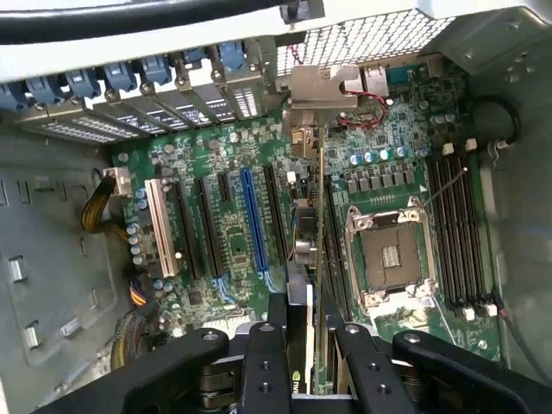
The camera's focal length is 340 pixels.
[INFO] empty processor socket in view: Yes
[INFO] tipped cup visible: No
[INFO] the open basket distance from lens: Not visible
